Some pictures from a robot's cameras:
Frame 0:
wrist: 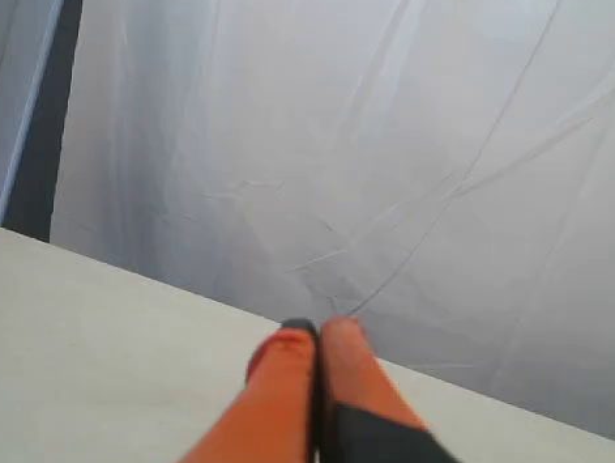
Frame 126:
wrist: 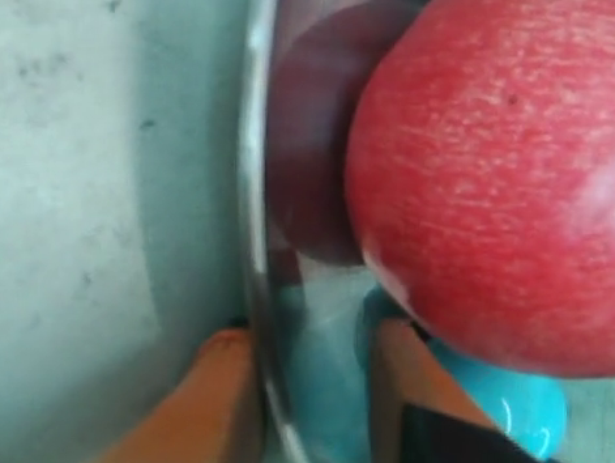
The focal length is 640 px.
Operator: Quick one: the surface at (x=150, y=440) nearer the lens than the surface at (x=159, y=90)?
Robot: yes
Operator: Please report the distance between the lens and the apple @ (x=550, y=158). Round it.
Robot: about 9 cm
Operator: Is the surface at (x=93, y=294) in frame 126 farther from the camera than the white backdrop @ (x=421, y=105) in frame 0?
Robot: no
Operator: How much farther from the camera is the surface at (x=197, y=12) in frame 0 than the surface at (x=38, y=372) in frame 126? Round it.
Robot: 62 cm
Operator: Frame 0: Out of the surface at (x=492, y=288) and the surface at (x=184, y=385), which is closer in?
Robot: the surface at (x=184, y=385)
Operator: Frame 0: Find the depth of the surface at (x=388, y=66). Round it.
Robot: about 71 cm
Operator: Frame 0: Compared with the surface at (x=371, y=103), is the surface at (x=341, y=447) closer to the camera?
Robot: yes
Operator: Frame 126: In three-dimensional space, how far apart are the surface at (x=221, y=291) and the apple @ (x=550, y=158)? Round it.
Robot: about 6 cm
